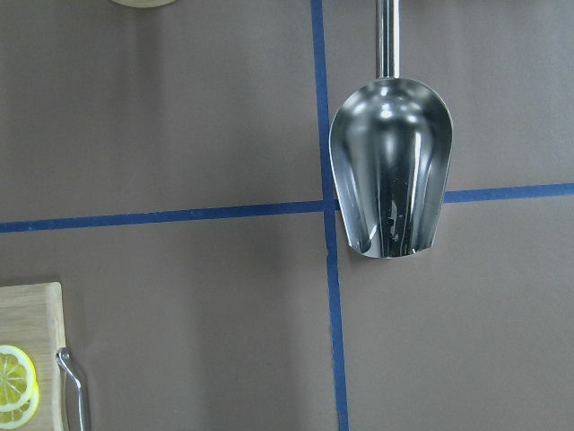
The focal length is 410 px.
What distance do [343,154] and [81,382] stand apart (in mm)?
320

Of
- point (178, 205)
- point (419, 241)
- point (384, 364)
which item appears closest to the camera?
point (419, 241)

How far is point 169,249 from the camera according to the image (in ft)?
1.27

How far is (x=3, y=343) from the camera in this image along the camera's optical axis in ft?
1.26

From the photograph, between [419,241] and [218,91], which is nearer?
[419,241]

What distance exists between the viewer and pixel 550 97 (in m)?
0.36

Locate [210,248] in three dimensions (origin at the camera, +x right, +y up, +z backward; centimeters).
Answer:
(-7.2, -3.2, -38.4)

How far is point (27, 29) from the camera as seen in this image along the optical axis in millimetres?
410

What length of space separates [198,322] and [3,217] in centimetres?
22.1

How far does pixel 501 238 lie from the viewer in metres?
0.36

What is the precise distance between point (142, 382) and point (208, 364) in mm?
66

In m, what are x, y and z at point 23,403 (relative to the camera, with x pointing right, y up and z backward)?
(-0.238, -0.171, -0.371)

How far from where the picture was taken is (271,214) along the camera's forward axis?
1.244 ft

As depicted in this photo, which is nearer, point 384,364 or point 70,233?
point 384,364

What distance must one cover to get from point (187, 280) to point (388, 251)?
7.24 inches

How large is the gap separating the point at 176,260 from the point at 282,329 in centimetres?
11.6

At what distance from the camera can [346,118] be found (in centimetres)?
33.2

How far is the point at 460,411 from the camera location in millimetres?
357

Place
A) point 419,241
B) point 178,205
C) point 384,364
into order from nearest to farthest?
1. point 419,241
2. point 384,364
3. point 178,205

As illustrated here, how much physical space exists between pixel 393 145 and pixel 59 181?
314mm

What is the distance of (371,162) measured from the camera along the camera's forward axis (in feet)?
1.11

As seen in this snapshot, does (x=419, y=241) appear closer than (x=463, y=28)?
Yes

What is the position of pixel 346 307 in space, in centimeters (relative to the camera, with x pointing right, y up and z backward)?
(5.2, -8.3, -37.0)
